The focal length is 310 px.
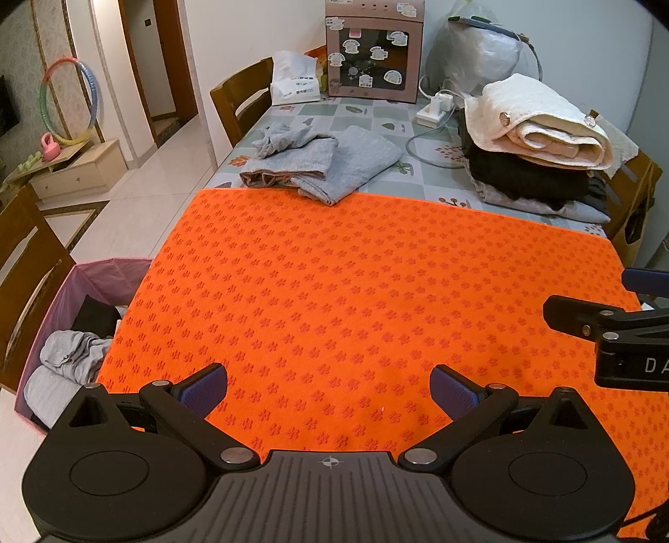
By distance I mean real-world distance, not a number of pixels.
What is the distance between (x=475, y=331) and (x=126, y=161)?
116.34 inches

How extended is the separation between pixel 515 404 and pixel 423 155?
1.968 feet

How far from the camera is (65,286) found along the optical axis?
0.54 meters

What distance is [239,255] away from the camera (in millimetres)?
407

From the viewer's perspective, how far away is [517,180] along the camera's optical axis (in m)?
0.42

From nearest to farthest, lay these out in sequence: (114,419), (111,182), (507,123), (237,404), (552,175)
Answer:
1. (114,419)
2. (237,404)
3. (507,123)
4. (552,175)
5. (111,182)

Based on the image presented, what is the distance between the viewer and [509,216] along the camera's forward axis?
453 millimetres

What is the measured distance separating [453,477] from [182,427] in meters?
0.07

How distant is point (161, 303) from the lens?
0.36m

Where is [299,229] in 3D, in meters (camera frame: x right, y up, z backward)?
(-0.044, 0.086, -0.434)

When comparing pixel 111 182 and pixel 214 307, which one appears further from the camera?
pixel 111 182

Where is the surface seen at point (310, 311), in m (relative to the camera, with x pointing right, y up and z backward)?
(-0.022, -0.023, -0.350)

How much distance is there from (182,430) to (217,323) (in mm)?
289

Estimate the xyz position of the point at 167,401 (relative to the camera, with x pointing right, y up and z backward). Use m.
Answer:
(-0.049, -0.033, -0.080)

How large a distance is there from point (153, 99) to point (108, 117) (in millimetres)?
1191

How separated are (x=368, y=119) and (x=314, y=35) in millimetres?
481

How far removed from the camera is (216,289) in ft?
1.22

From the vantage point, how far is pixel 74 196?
206.2 centimetres

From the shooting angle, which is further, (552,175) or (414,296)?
(552,175)

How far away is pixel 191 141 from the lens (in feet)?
7.92

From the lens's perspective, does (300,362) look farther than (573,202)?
No

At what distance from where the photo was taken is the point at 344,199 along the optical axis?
478 mm

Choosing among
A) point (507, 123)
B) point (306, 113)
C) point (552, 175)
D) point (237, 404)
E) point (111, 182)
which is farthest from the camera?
point (111, 182)
